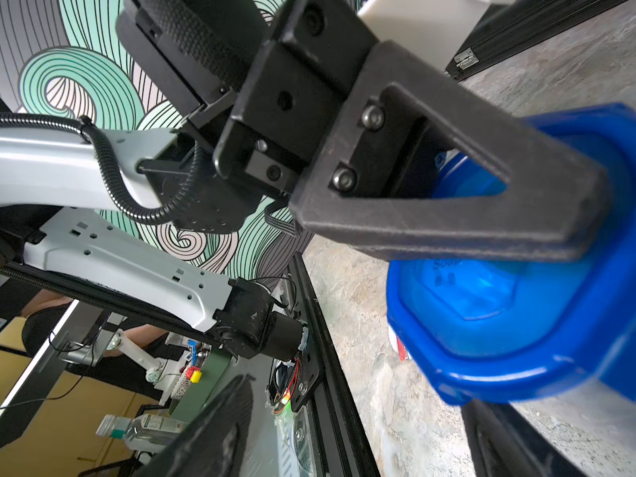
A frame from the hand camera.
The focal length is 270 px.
Operator: Which has the larger depth value, the point at 627,37 or the blue lid at 539,314?
Robot: The point at 627,37.
Operator: Which has more distance from the camera: the point at 348,383 or the point at 113,62?
Robot: The point at 113,62.
Operator: How much further from the lens than the point at 536,308 is the point at 351,435?
Robot: 22cm.
Operator: Work out how far the point at 291,421 is from the camera's viewpoint.
Robot: 38cm.
Operator: distance from camera to the point at 456,452?
Robot: 19cm.
